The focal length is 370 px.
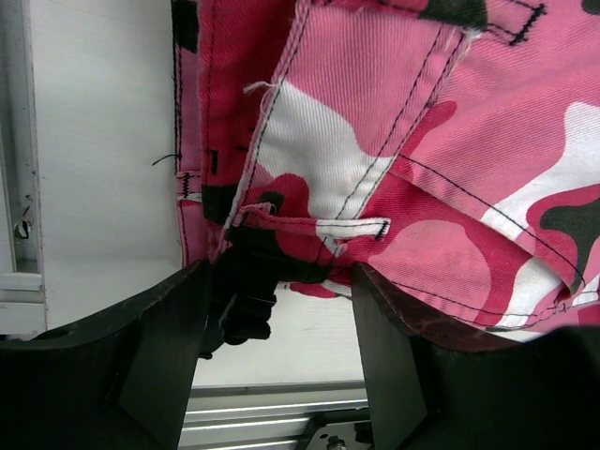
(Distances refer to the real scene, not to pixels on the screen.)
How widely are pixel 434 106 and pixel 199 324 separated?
0.107 metres

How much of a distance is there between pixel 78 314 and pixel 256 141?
0.414 ft

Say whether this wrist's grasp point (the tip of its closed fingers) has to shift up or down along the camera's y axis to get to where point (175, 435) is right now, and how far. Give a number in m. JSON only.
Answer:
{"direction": "down", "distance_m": 0.046}

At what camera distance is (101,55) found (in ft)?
0.370

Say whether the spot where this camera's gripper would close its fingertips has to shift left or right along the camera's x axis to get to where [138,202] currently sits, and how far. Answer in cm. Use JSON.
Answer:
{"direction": "left", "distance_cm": 5.5}

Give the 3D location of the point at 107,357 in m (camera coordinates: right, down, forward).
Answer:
(-0.036, 0.025, 0.070)

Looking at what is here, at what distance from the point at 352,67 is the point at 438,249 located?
3.69 inches

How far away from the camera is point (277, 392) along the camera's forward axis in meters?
0.240

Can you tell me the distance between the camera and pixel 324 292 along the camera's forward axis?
0.536ft

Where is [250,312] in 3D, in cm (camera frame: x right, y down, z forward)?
(-1.6, 3.3, 14.3)

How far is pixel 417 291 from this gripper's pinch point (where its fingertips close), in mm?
62

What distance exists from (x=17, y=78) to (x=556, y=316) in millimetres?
292

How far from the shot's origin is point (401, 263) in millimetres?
151

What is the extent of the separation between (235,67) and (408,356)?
0.269 feet

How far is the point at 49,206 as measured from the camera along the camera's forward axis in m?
0.136

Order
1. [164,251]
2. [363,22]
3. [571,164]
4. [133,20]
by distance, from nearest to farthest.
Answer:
1. [363,22]
2. [133,20]
3. [571,164]
4. [164,251]

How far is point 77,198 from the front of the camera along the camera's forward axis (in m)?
0.136

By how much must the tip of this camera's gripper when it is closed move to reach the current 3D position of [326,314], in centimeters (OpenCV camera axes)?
(2.4, 3.1, 5.7)

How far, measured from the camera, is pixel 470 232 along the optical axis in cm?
15.1

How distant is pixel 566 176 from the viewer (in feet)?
0.443

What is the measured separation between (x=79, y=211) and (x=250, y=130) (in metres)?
0.077

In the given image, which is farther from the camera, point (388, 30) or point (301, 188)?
point (301, 188)

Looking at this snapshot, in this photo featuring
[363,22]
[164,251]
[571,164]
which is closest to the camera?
[363,22]

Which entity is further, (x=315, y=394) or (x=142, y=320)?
(x=315, y=394)

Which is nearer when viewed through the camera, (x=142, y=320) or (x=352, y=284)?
(x=142, y=320)

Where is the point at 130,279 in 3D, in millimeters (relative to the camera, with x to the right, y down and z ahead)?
(-72, 23, 162)

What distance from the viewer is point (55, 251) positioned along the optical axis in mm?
146
